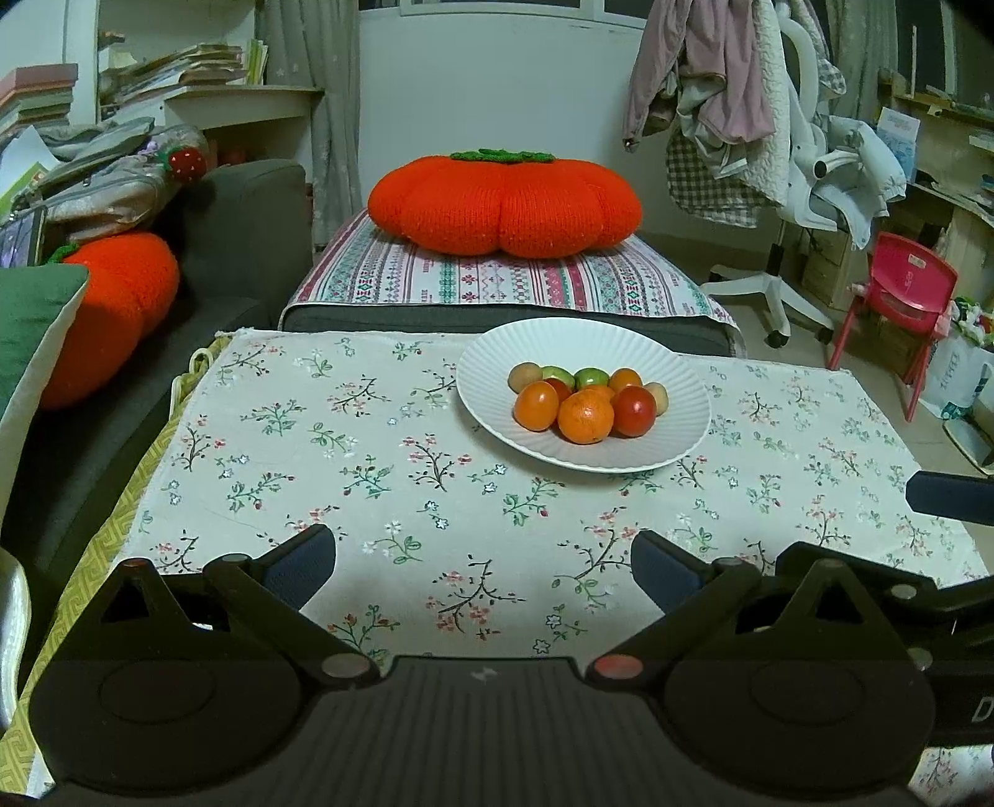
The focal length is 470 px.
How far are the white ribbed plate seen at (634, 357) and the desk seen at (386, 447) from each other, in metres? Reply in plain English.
As the crow flies, the white ribbed plate seen at (634, 357) to the desk seen at (386, 447) is 0.248 metres.

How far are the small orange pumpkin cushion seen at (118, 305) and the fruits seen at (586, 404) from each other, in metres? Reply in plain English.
As the crow flies, the small orange pumpkin cushion seen at (118, 305) to the fruits seen at (586, 404) is 0.417 metres.

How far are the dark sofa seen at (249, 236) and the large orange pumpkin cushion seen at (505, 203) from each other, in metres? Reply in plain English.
As the crow flies, the dark sofa seen at (249, 236) to the large orange pumpkin cushion seen at (505, 203) is 0.328 metres.

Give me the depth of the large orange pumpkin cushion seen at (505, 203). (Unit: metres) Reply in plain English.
Measured from the camera, the large orange pumpkin cushion seen at (505, 203) is 0.480 metres away.

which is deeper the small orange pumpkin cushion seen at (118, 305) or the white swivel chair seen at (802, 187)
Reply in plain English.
Of the small orange pumpkin cushion seen at (118, 305) and the white swivel chair seen at (802, 187), the more remote from the camera is the white swivel chair.

